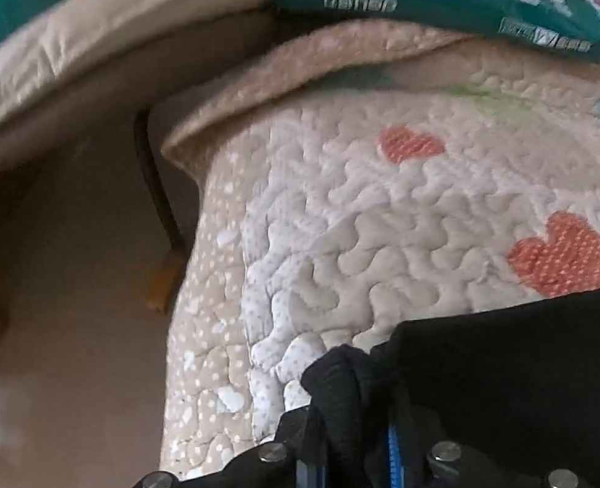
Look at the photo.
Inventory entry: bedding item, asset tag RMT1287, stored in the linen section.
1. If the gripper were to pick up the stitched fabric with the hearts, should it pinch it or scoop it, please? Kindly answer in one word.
Pinch
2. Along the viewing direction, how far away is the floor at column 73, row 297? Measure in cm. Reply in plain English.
About 57.0 cm from the camera.
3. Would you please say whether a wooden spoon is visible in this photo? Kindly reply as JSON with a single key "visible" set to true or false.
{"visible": false}
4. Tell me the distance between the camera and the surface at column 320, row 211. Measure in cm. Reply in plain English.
Estimated at 20.1 cm.
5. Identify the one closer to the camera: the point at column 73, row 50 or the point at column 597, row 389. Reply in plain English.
Looks like the point at column 597, row 389.
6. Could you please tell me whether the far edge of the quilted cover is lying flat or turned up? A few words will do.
Turned up
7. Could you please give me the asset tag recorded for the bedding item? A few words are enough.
Asset tag RMT1287
